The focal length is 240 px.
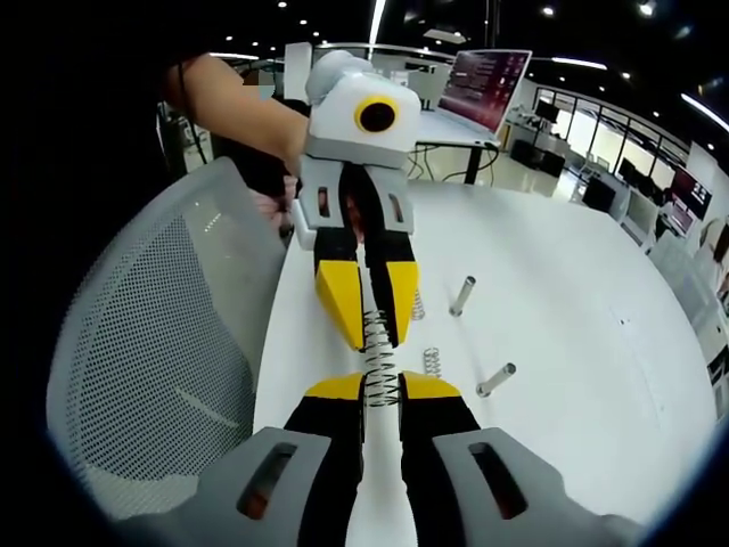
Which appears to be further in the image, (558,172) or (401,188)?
(558,172)

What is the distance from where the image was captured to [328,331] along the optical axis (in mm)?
257

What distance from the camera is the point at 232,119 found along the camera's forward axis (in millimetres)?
214

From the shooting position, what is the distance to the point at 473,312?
28.6cm

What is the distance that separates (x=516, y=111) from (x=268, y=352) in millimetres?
6248

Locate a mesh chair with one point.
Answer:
(161, 343)

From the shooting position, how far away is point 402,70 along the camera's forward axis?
4.05m

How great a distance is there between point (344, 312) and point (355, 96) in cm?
12.6

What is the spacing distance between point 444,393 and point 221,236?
0.874ft

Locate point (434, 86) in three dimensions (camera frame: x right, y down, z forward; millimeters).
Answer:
(1370, -4150, 4216)

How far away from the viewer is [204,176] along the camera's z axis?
212 mm

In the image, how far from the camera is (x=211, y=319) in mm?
200

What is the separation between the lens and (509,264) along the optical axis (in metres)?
0.36

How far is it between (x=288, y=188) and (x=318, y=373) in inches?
39.17

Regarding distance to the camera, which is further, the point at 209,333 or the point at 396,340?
the point at 209,333

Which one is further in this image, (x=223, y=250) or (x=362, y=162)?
(x=223, y=250)

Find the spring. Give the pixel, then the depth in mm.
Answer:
(378,357), 119 mm

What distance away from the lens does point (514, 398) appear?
19.9 centimetres

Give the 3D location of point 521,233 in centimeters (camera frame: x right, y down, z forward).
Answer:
(31.3, -7.6, 44.5)
